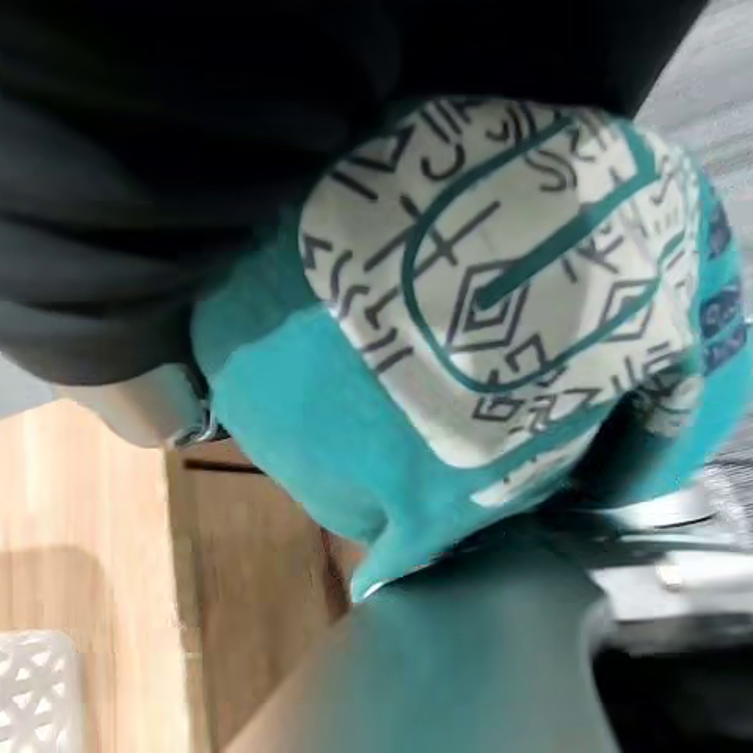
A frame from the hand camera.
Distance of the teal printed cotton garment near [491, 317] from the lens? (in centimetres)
6.1 centimetres
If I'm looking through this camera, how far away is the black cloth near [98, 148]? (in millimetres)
46 millimetres
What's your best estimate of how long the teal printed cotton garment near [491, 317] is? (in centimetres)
9.6 centimetres
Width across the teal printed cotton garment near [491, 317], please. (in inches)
2.3 inches
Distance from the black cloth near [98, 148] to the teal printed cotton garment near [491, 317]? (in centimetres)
4.7 centimetres
